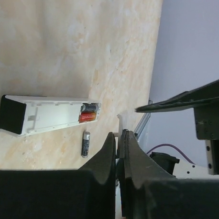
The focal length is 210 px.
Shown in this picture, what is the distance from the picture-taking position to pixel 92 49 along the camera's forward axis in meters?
0.28

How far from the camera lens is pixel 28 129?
6.55 inches

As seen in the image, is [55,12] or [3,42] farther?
[55,12]

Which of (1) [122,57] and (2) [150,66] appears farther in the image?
(2) [150,66]

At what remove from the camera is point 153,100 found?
2.748ft

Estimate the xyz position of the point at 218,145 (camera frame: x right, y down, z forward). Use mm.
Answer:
(123, 40, 225)

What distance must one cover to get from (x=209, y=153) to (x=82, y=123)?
154 millimetres

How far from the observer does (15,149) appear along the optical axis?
0.19 m

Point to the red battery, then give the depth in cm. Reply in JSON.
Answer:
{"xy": [89, 114], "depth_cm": 26.6}

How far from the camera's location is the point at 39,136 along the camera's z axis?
8.65 inches

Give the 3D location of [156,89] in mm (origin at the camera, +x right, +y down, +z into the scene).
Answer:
(186, -80, 806)

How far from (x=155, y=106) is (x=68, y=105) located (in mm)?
88

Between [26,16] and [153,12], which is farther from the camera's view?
[153,12]

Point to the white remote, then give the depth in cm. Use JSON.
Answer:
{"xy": [49, 116], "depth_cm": 18.7}

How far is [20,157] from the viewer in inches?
7.89

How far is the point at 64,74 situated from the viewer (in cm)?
23.4

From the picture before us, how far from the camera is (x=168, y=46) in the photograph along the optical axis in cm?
71.1

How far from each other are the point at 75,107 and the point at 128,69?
0.24 m

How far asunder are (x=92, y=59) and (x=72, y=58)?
0.172ft
